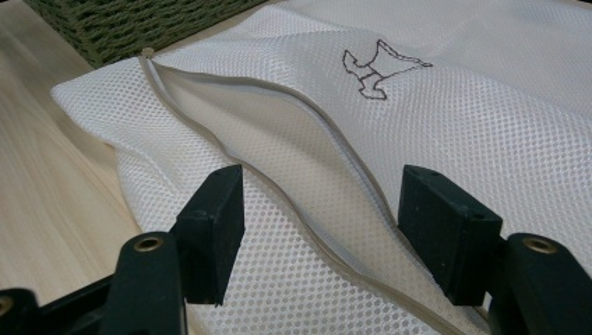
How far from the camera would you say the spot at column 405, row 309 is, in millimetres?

146 mm

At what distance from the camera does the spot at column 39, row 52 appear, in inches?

12.7 in

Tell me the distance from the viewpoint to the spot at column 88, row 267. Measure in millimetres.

173 mm

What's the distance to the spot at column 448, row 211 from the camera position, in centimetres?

7.5 cm

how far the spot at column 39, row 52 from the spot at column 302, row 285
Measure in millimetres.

373 mm

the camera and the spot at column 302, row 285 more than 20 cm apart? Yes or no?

no

